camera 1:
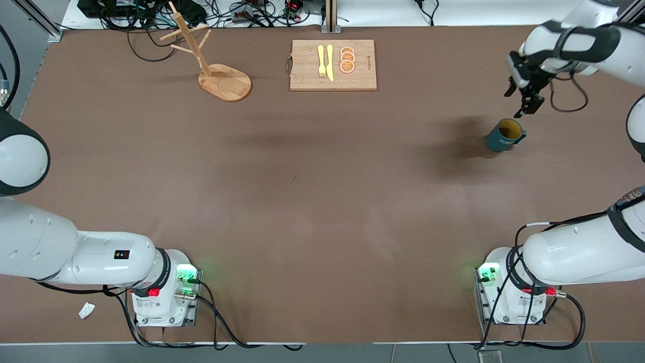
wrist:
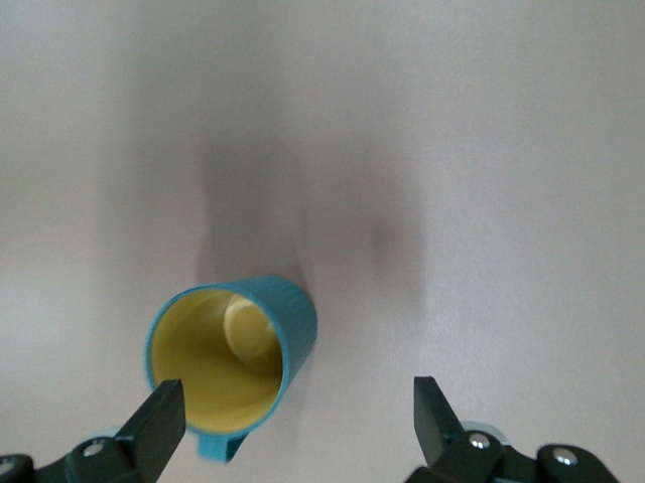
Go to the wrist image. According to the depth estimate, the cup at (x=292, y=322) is 9 in from the camera.
